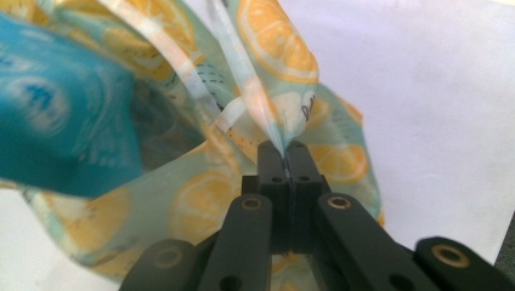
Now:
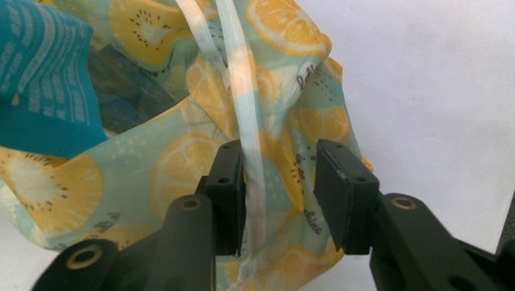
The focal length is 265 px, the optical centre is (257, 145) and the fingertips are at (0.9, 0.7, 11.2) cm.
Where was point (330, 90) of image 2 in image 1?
[347, 129]
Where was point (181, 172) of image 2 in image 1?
[200, 203]
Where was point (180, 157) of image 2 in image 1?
[203, 190]
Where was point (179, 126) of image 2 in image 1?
[201, 164]
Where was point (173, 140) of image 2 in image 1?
[195, 175]
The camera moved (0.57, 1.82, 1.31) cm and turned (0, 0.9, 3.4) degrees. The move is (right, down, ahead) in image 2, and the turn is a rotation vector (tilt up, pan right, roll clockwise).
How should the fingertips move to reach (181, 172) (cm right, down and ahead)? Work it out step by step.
Match in image 1: (200, 203)
Lens distortion: small
Without the rotation = (200, 203) rotated by (0, -0.9, -3.4) degrees = (199, 207)
Shift in y = 207 - 172 = 35 px
Pixels from centre = 207 - 145 = 62 px
Depth = (focal length * move down - pixels from centre * move ahead) / shift = (265 * 1.82 - 62 * 1.31) / 35 = (482.3 - 81.22) / 35 = 401.08 / 35 = 11.5 cm
Right of the camera = (x - centre x) * depth / focal length = (181 - 257) * 11.5 / 265 = -3.3 cm
Down from the camera = (y - centre y) * depth / focal length = (172 - 145) * 11.5 / 265 = 1.2 cm
From the fingertips = (right, down, depth) - fingertips = (-3.3, 1.2, 11.5) - (0.9, 0.7, 11.2) = (-4.2, 0.5, 0.3) cm
Between the fingers? maybe
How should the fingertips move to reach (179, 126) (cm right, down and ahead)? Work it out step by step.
Match in image 1: (201, 164)
Lens distortion: small
Without the rotation = (201, 164) rotated by (0, -0.9, -3.4) degrees = (198, 167)
Shift in y = 167 - 126 = 41 px
Pixels from centre = 167 - 145 = 22 px
Depth = (focal length * move down - pixels from centre * move ahead) / shift = (265 * 1.82 - 22 * 1.31) / 41 = (482.3 - 28.82) / 41 = 453.48 / 41 = 11.1 cm
Right of the camera = (x - centre x) * depth / focal length = (179 - 257) * 11.1 / 265 = -3.3 cm
Down from the camera = (y - centre y) * depth / focal length = (126 - 145) * 11.1 / 265 = -0.8 cm
From the fingertips = (right, down, depth) - fingertips = (-3.3, -0.8, 11.1) - (0.9, 0.7, 11.2) = (-4.2, -1.5, -0.1) cm
Between the fingers? maybe
